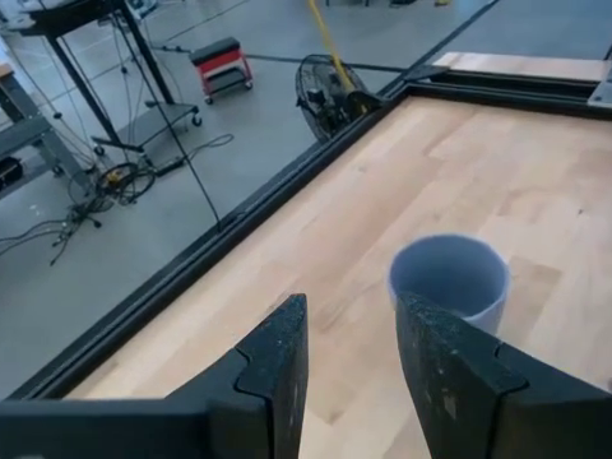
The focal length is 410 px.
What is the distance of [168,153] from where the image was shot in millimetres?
2879

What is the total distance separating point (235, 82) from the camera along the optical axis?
340.8 cm

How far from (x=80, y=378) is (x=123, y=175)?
2.565 meters

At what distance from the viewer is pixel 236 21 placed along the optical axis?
5.128 m

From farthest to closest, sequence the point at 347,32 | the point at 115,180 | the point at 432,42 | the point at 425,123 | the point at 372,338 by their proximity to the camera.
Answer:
1. the point at 347,32
2. the point at 432,42
3. the point at 115,180
4. the point at 425,123
5. the point at 372,338

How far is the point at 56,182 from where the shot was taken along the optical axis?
2.971 meters

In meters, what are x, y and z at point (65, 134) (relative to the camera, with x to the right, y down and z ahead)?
(-1.777, -0.702, 3.057)

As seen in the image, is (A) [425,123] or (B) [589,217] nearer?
(B) [589,217]

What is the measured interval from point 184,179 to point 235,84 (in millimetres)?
1219

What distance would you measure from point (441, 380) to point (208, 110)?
3.458 metres

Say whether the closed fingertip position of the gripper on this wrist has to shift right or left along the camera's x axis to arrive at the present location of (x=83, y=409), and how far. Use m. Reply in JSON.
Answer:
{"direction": "left", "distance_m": 0.030}

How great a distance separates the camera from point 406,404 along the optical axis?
0.343 meters

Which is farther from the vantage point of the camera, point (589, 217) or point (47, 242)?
point (47, 242)

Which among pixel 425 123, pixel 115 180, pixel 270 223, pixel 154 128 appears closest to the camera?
pixel 270 223

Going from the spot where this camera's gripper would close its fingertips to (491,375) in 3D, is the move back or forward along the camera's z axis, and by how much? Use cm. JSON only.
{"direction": "back", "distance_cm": 4.7}

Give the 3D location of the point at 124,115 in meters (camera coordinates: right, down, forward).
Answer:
(-1.453, -0.913, 3.313)

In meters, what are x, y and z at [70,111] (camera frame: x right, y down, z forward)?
(-1.929, -0.967, 3.392)

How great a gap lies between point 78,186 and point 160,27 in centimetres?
296.3

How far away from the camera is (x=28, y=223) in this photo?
264.7 centimetres

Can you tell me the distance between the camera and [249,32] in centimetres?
464.3

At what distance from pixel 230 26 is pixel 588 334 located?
5384 millimetres

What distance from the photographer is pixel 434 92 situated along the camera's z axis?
0.718 m

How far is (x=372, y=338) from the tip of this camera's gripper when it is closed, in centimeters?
30.6

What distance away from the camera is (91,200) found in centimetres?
259.3

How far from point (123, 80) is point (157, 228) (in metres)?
2.297

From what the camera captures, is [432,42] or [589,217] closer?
[589,217]

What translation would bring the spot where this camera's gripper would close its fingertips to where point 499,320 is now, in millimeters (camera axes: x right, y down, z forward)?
(131, 47, 191)
